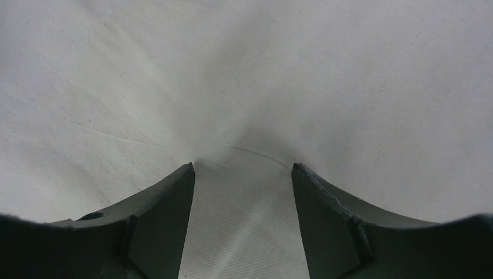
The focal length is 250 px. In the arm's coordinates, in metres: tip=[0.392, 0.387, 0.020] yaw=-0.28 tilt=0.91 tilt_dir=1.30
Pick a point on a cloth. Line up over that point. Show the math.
Cloth: pixel (243, 87)
Going straight down, the gripper lands at: (242, 168)
Error right in the image ≈ 0.001 m
Error up in the image ≈ 0.048 m
Image right, in the arm's axes = (cos(yaw), sin(yaw)) = (cos(-0.28), sin(-0.28)) = (0.961, -0.276)
Image up, in the arm's axes = (-sin(yaw), cos(yaw)) = (0.276, 0.961)
Move = error right · image right + error up · image up = 0.001 · (0.961, -0.276) + 0.048 · (0.276, 0.961) = (0.014, 0.046) m
Goal = tip + move = (0.392, 0.387) + (0.014, 0.046) = (0.406, 0.433) m
Distance to move = √(0.014² + 0.046²) = 0.048 m
Lined up to begin with (within 0.02 m)? 0.048 ≥ 0.02, so no
